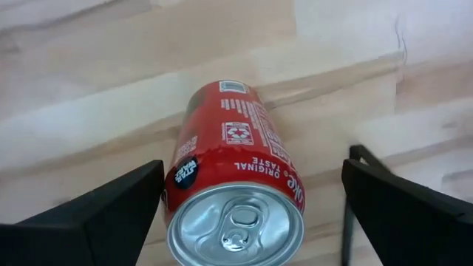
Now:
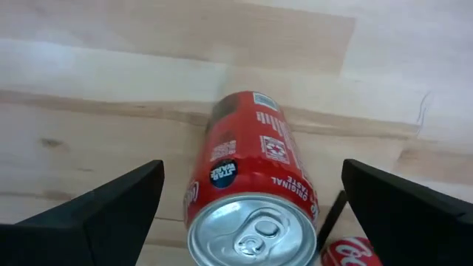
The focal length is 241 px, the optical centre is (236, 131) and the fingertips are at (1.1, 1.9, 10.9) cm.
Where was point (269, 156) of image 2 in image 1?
[230, 142]
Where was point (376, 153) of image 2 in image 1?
[370, 97]
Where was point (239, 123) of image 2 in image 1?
[202, 116]
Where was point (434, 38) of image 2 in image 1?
out of view
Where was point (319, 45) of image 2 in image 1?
[265, 14]
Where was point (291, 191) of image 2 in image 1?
[259, 172]
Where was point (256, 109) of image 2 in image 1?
[220, 98]
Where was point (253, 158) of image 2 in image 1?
[213, 149]
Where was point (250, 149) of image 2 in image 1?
[211, 140]
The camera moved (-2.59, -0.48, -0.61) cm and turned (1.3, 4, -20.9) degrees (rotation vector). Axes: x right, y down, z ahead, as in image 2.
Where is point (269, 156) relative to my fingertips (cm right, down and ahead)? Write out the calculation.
In image 1: (230, 142)
Lens distortion: small
With the camera's turn undone = (230, 142) rotated by (-1.3, -4, 20.9) degrees = (209, 142)
Parallax in x = 209 - 269 = -60 px
Pixels from centre = 209 - 236 = -27 px
Depth = (focal length · move right - pixels from centre · move ahead) / parallax = (241 · (-2.59) - (-27) · (-0.61)) / (-60) = (-624.19 - 16.47) / (-60) = -640.66 / (-60) = 10.7 cm
Right of the camera = (x - centre x) · depth / focal length = (269 - 236) · 10.7 / 241 = 1.5 cm
Down from the camera = (y - centre y) · depth / focal length = (156 - 131) · 10.7 / 241 = 1.1 cm
Offset = (right, down, depth) - fingertips = (1.5, 1.1, 10.7) - (1.1, 1.9, 10.9) = (0.4, -0.8, -0.2) cm
Between the fingers? yes
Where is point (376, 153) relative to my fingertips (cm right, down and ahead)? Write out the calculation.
In image 1: (370, 97)
Lens distortion: small
With the camera's turn undone = (370, 97) rotated by (-1.3, -4, 20.9) degrees = (351, 149)
Parallax in x = 351 - 376 = -25 px
Pixels from centre = 351 - 236 = 115 px
Depth = (focal length · move right - pixels from centre · move ahead) / parallax = (241 · (-2.59) - 115 · (-0.61)) / (-25) = (-624.19 - (-70.15)) / (-25) = -554.04 / (-25) = 22.2 cm
Right of the camera ≈ 13.1 cm
Down from the camera ≈ 2.0 cm
Offset = (right, down, depth) - fingertips = (13.1, 2.0, 22.2) - (1.1, 1.9, 10.9) = (12.0, 0.1, 11.3) cm
Between the fingers? no
